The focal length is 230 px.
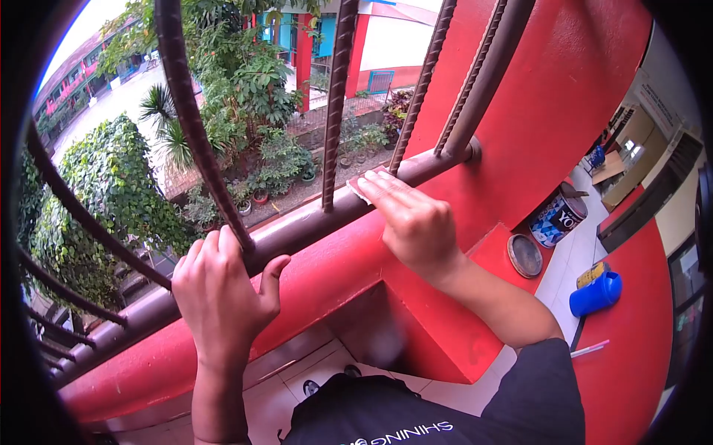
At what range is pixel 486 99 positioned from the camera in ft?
0.85

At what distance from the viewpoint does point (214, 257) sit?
0.18 metres

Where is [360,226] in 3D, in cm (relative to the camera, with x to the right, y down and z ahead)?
(-0.7, 1.0, 36.7)

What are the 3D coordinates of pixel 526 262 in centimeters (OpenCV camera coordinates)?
(31.7, 8.1, 36.2)

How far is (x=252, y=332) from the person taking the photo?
0.605 feet

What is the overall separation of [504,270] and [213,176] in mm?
462

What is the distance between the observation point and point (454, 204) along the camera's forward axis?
0.52 m

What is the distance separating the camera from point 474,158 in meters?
0.41

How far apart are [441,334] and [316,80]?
17.680 ft

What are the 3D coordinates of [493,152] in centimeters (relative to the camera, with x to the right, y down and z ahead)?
(24.7, -13.2, 37.6)

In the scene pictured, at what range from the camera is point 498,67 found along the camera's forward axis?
21.5 cm

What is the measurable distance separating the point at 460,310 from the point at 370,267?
0.511 ft

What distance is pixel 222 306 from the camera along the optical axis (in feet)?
0.55

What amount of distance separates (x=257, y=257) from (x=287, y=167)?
4.97 m

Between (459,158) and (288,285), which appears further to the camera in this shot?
(459,158)

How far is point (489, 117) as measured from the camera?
0.35 m

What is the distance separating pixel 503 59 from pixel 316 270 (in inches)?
15.67

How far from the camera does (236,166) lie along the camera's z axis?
4939 mm

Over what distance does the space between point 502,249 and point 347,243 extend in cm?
30.0
